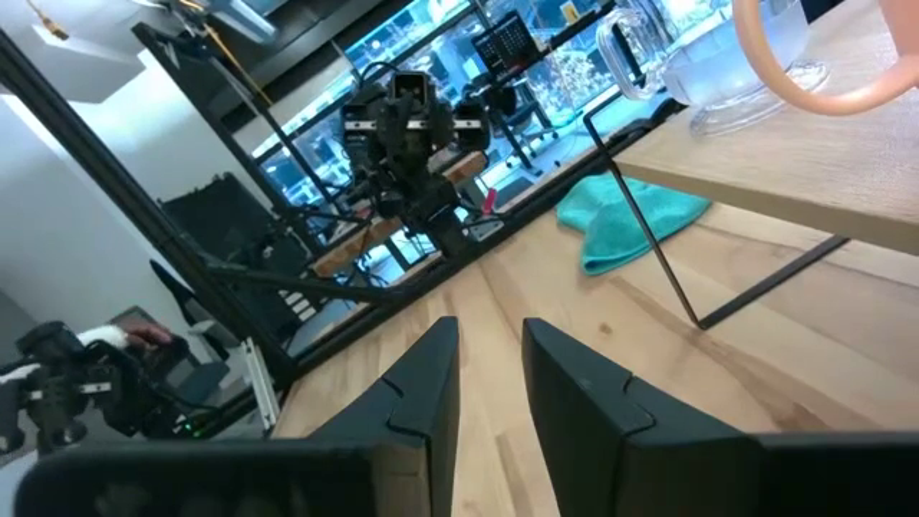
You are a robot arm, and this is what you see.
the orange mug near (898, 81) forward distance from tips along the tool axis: 4cm
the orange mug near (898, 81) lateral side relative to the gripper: Right
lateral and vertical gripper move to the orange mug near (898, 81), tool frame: Right by 11cm, up by 6cm
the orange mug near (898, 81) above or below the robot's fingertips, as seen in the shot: Above
